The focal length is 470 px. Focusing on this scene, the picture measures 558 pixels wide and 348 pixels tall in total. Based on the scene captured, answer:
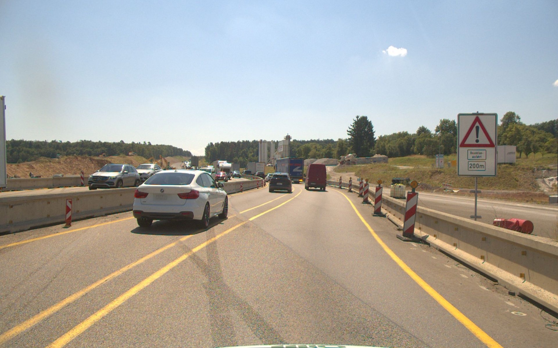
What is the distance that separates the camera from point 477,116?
15.6m

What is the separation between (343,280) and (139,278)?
9.41ft

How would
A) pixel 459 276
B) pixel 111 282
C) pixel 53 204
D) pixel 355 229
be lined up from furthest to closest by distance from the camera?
pixel 355 229
pixel 53 204
pixel 459 276
pixel 111 282

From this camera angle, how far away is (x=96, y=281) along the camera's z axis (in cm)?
632

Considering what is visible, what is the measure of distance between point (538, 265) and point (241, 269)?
4.30 metres

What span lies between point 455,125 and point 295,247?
868 cm

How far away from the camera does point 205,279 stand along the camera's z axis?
21.8ft

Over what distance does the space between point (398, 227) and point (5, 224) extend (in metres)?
10.6

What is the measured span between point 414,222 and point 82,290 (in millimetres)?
8754

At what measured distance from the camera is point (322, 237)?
11528 millimetres

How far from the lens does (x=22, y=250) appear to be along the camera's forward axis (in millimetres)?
8352

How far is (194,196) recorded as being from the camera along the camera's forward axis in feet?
36.8

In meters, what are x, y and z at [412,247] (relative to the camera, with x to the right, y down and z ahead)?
(2.89, 1.63, 10.54)

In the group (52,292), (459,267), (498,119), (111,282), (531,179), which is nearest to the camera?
(52,292)

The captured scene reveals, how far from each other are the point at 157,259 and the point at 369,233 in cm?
662

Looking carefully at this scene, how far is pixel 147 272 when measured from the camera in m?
6.94

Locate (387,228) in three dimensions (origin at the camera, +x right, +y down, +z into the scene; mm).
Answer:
(3215, 1681, 14475)

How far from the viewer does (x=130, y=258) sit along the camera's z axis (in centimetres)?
795

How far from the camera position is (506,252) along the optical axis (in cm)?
729

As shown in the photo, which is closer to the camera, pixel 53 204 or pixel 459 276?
pixel 459 276

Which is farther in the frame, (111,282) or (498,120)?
(498,120)

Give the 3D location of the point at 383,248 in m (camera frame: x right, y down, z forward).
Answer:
(2.16, 1.60, 10.16)

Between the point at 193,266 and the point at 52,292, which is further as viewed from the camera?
the point at 193,266
